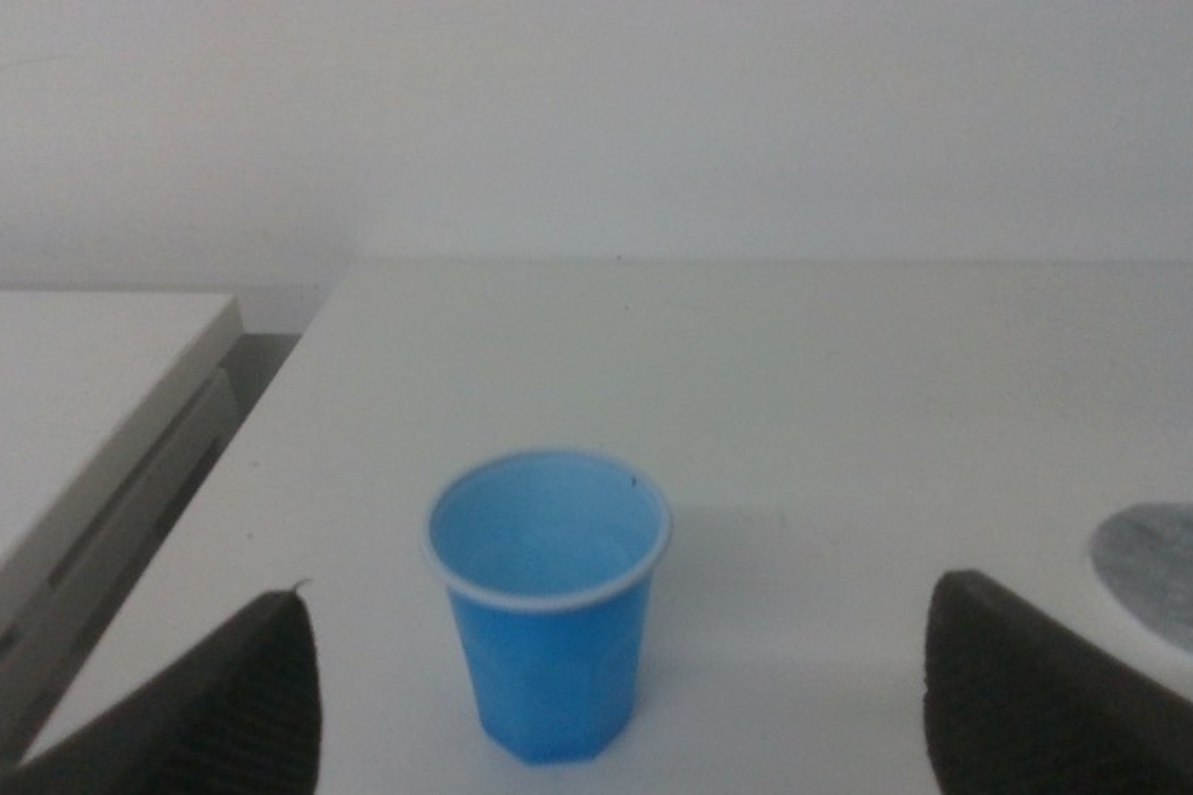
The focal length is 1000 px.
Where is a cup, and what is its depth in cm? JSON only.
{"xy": [549, 526], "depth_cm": 30.8}
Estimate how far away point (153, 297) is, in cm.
60.5
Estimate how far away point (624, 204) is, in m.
0.614
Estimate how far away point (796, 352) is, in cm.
52.3
